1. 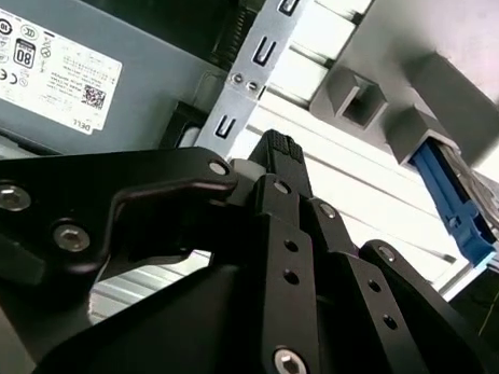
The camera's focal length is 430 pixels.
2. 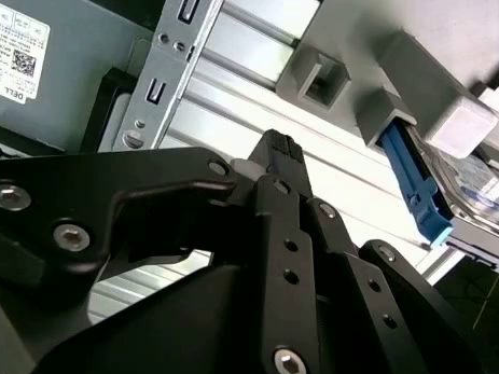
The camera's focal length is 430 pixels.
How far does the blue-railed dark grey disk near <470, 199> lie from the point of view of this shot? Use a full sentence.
Looking through the camera, the blue-railed dark grey disk near <470, 199> is about 25.9 centimetres away.

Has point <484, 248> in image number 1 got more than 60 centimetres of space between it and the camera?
No

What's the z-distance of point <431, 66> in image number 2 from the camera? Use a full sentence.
The range from the camera to point <431, 66> in image number 2 is 25.6 centimetres.

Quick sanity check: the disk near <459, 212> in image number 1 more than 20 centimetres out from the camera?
Yes

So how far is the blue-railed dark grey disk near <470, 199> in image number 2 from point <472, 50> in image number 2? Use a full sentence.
The segment joining the blue-railed dark grey disk near <470, 199> in image number 2 and point <472, 50> in image number 2 has a length of 13.8 centimetres.

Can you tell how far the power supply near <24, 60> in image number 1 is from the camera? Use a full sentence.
The power supply near <24, 60> in image number 1 sits 19.3 centimetres from the camera.

